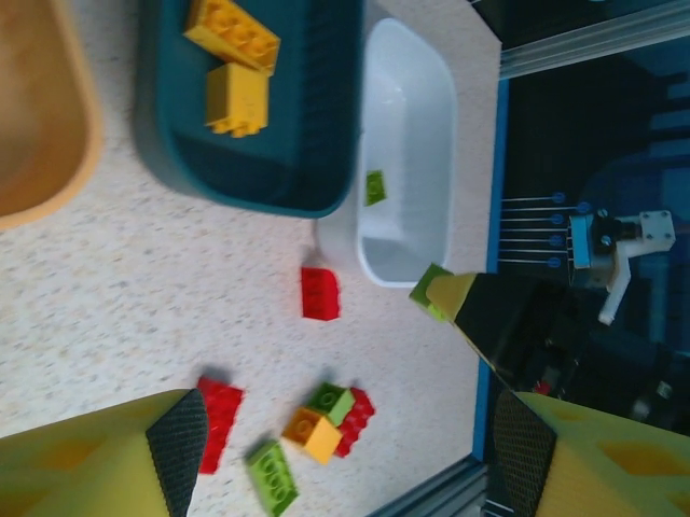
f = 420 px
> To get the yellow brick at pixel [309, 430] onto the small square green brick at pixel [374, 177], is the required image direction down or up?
Up
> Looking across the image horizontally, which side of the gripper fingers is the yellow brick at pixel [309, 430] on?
Left
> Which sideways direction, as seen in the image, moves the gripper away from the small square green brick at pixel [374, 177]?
Left
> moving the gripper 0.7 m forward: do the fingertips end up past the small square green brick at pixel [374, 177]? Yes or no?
Yes
